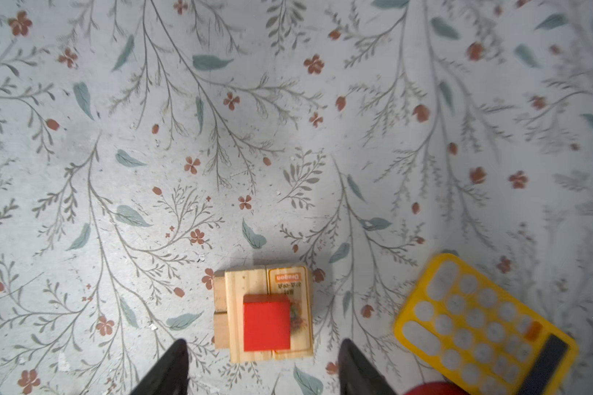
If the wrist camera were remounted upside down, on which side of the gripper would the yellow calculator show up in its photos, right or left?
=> left
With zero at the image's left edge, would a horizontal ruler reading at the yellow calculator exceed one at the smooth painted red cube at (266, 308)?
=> yes
